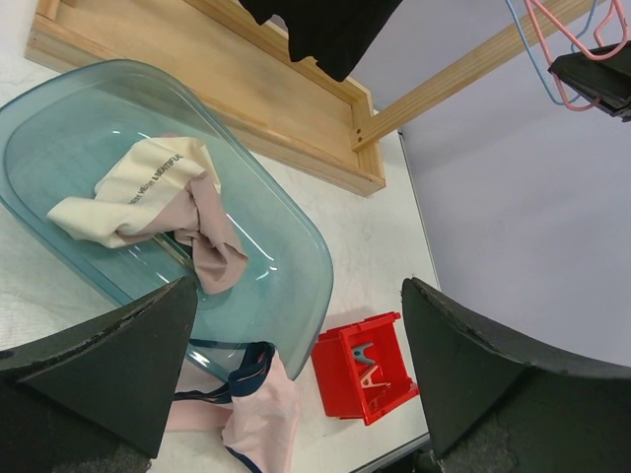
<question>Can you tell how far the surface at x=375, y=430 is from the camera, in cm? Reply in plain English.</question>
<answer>The surface at x=375, y=430 appears at a camera distance of 59.1 cm.</answer>
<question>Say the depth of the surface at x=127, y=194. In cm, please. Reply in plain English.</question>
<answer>The range from the camera to the surface at x=127, y=194 is 40.1 cm.</answer>
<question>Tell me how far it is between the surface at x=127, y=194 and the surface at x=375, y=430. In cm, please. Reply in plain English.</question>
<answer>Measured in 3D, the distance from the surface at x=127, y=194 to the surface at x=375, y=430 is 48.3 cm.</answer>
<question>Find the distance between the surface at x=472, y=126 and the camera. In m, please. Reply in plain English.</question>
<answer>The surface at x=472, y=126 has a depth from the camera of 0.908 m.</answer>
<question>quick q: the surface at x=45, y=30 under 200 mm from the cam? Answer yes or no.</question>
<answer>No.</answer>
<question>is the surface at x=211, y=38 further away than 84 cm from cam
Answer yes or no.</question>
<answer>No.</answer>
